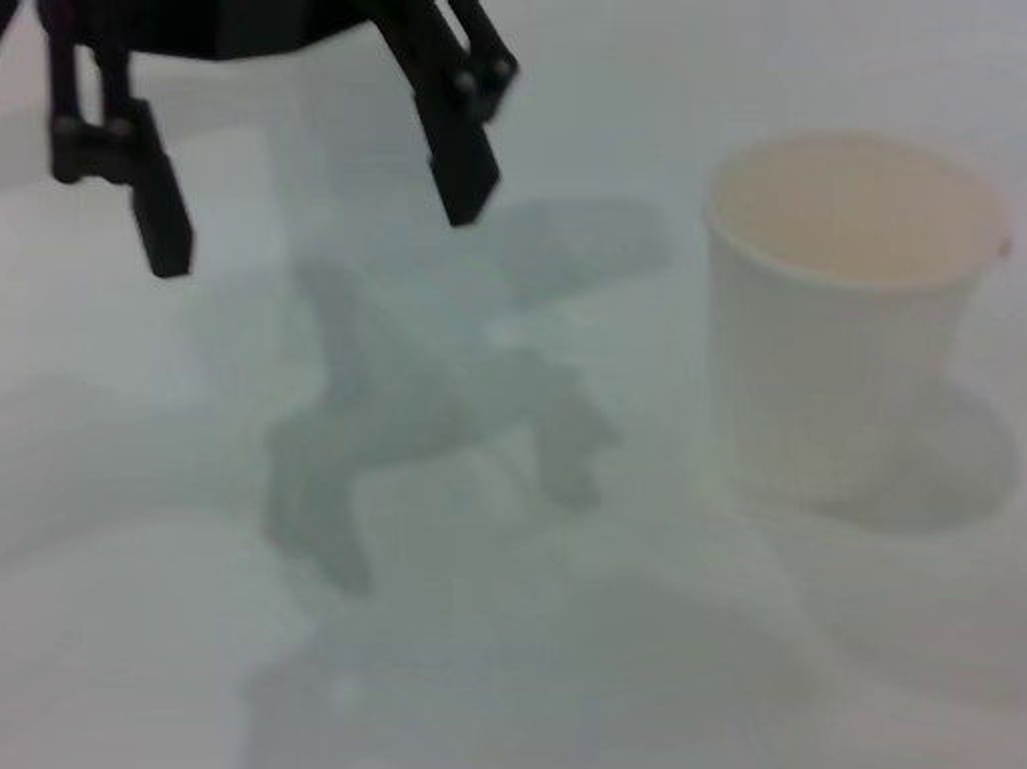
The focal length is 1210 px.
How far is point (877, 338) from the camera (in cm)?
30.3
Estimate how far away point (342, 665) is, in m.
0.319
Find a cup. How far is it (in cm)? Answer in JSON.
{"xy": [855, 241], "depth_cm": 33.5}
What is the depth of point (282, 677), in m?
0.316
